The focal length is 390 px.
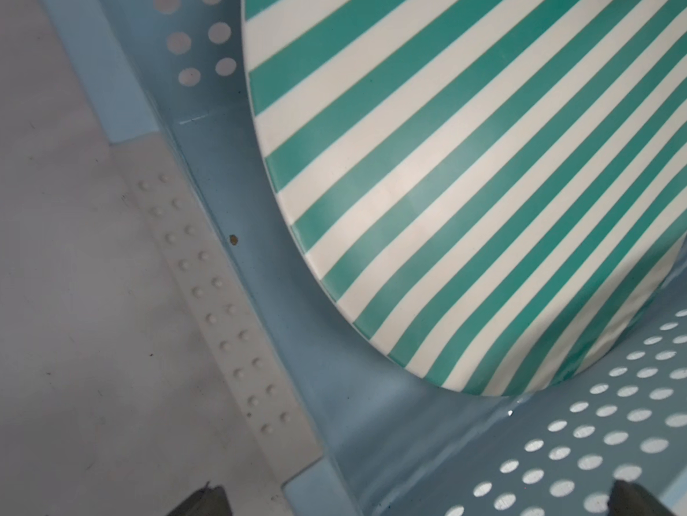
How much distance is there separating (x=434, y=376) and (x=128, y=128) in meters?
0.124

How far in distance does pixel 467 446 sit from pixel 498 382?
3.2 cm

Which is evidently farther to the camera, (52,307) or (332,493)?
(52,307)

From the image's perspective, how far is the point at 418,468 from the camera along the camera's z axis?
16.4 centimetres

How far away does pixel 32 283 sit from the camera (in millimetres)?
159

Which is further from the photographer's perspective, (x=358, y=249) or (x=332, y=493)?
(x=358, y=249)

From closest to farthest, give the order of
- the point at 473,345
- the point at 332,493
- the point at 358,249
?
the point at 332,493, the point at 358,249, the point at 473,345

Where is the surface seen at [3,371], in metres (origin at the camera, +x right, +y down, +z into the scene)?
(-0.119, 0.038, 0.151)

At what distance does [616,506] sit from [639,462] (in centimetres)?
4.9

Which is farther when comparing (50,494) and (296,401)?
(50,494)

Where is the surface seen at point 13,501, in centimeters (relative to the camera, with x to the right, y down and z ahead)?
(-11.1, 7.8, 14.2)

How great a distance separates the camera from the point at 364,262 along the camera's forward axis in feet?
0.452

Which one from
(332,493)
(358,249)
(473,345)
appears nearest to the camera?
(332,493)

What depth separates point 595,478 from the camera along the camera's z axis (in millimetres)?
120

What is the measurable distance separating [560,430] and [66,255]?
0.684ft

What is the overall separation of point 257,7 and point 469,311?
0.123 metres

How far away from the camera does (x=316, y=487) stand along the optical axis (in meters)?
0.085

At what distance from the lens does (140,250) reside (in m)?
0.168

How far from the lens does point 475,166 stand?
0.503ft

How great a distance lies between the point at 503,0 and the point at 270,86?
10.1 centimetres

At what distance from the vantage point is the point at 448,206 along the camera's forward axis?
150 millimetres

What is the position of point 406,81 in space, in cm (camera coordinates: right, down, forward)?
(2.4, -5.9, 13.9)

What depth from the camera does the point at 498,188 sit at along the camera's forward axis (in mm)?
158
